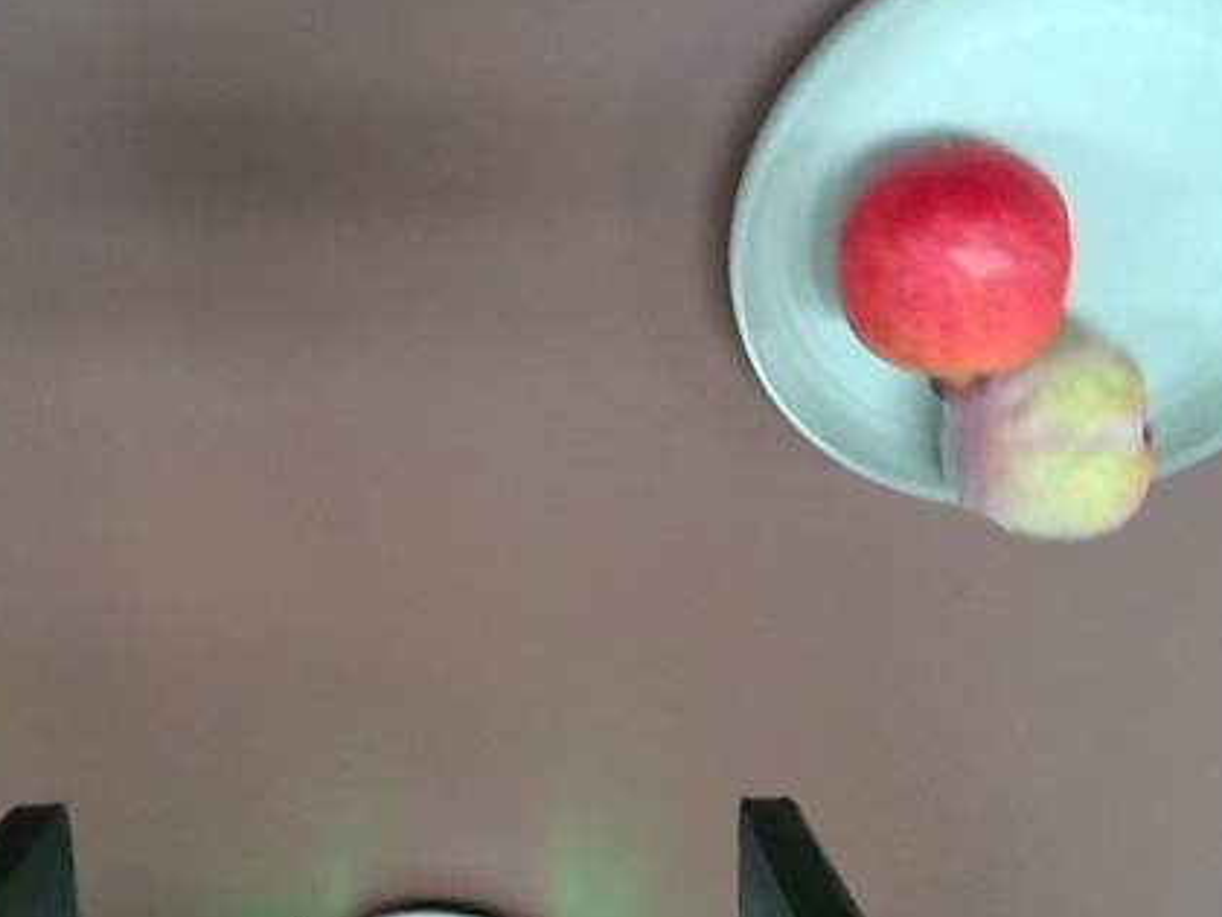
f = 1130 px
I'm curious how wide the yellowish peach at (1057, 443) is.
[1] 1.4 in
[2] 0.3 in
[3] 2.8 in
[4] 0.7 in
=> [3]
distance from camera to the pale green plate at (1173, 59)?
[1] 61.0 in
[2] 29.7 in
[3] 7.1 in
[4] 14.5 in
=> [4]
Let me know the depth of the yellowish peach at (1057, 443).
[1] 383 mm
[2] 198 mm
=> [1]
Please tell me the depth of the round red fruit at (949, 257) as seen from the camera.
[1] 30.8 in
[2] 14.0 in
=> [2]
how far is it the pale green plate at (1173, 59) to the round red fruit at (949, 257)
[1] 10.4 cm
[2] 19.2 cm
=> [1]
